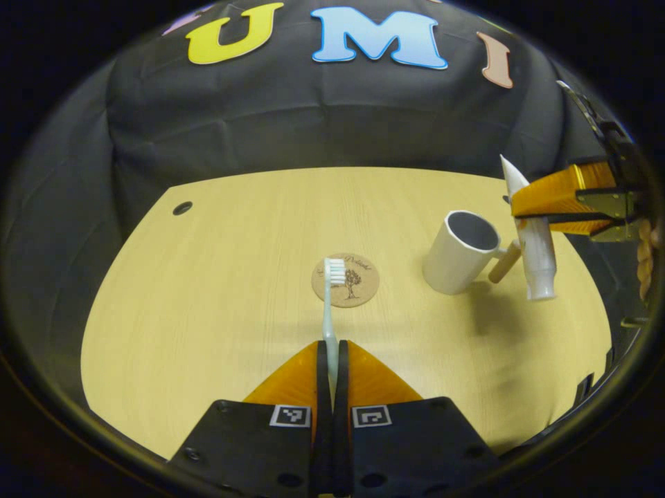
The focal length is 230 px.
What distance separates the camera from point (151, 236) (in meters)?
0.407

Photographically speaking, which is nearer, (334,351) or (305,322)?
(334,351)

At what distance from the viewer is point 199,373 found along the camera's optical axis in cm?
21.5

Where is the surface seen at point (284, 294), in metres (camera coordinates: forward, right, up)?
(0.310, -0.070, -0.076)

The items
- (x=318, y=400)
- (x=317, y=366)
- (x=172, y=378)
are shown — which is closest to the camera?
(x=318, y=400)

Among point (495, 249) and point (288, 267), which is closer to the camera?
point (495, 249)

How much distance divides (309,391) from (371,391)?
2.7 centimetres

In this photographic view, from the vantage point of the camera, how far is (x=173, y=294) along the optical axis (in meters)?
0.303

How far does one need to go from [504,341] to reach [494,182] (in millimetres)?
608

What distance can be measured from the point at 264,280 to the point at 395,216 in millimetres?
280

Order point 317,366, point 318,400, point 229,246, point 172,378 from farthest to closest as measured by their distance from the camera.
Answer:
point 229,246
point 172,378
point 317,366
point 318,400

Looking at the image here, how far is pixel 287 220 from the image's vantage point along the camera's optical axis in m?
0.419

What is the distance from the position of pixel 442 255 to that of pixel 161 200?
28.85 inches

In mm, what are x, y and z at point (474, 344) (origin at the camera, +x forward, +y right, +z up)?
(234, 197, -148)

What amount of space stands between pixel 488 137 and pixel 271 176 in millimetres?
717

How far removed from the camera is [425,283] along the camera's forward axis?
315 mm

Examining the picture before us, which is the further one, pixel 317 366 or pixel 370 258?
pixel 370 258

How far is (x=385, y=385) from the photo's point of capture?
79 mm

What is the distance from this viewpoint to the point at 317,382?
82 millimetres

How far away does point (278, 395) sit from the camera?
0.070 meters

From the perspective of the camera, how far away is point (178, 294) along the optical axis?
30.4 centimetres

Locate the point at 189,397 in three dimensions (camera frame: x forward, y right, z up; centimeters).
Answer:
(18.6, -19.5, -22.7)

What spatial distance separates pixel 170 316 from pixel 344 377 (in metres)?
0.334
